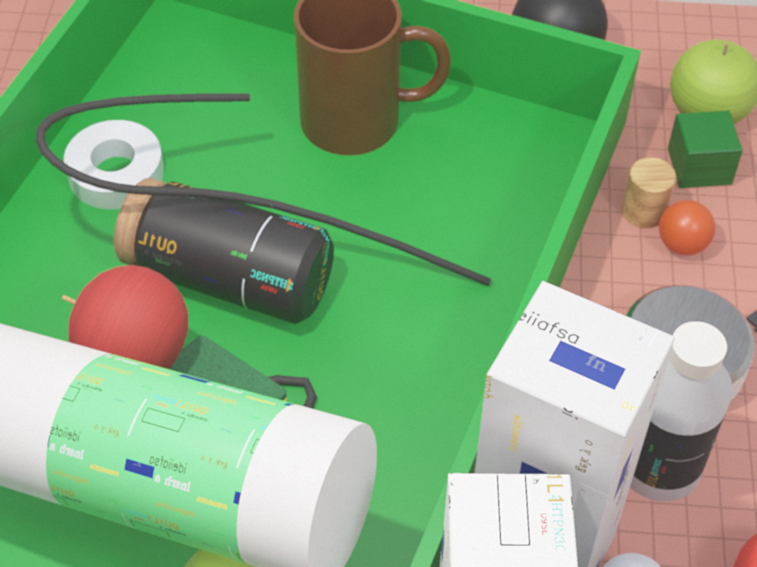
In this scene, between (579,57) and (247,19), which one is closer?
(579,57)

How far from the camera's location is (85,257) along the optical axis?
0.991 metres

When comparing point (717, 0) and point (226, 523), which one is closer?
point (226, 523)

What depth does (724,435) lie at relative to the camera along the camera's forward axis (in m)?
0.911

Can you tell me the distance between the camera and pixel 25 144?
1.018 metres

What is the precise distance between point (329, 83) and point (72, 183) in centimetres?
19.8

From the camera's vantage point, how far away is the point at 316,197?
1025mm

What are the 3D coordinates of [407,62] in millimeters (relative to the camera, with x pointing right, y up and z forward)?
(22, 171, 1101)

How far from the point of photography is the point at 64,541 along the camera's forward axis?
0.860 meters

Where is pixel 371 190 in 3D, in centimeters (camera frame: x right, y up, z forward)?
(-0.5, 6.8, 102.9)

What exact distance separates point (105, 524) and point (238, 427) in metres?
0.181

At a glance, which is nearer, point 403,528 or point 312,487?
point 312,487

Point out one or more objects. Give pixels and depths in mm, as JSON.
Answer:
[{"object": "ball", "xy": [687, 227], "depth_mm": 970}]

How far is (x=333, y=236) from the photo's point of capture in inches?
39.50

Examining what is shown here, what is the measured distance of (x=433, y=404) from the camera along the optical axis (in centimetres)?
92.0

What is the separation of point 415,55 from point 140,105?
0.699ft

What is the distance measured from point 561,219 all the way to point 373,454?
0.766 feet

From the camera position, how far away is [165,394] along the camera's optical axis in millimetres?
753
